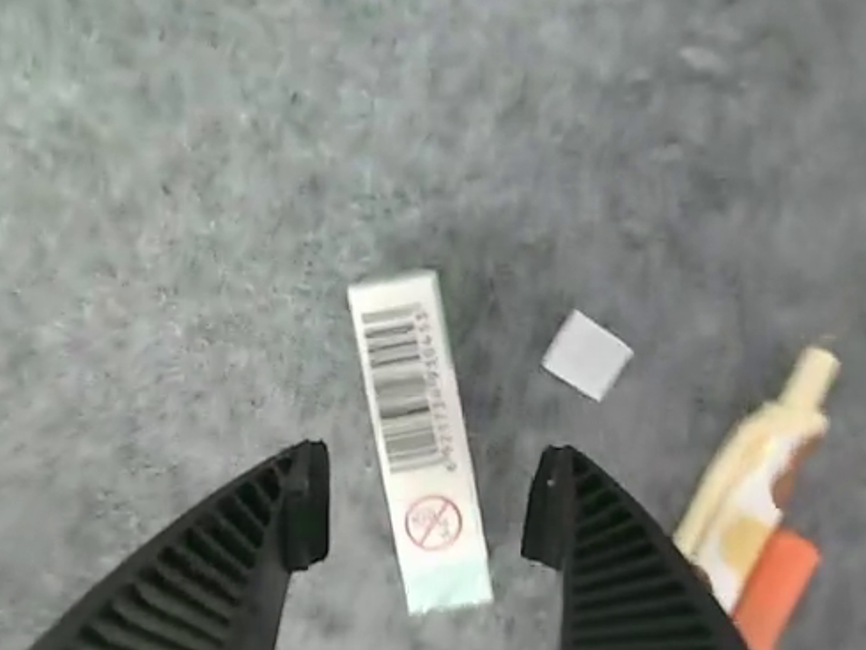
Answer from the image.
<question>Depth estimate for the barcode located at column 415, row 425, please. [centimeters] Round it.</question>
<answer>~14 cm.</answer>
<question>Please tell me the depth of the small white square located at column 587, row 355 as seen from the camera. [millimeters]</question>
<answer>~152 mm.</answer>
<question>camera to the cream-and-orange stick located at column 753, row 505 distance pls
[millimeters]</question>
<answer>~145 mm.</answer>
